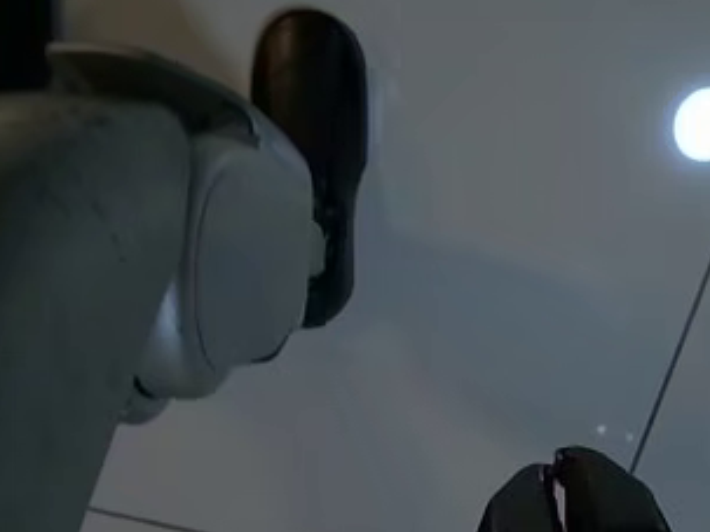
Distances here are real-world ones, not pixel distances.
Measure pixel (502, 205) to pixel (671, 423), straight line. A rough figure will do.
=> 20cm
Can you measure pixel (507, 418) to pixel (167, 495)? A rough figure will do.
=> 25cm
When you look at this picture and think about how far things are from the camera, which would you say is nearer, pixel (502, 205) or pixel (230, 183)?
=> pixel (230, 183)
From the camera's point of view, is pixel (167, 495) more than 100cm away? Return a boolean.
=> false
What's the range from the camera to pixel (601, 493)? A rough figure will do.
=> 9cm
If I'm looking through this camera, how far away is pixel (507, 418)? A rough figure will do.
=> 65cm
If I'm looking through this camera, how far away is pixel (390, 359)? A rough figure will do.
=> 65cm
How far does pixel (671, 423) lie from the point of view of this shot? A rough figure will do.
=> 65cm
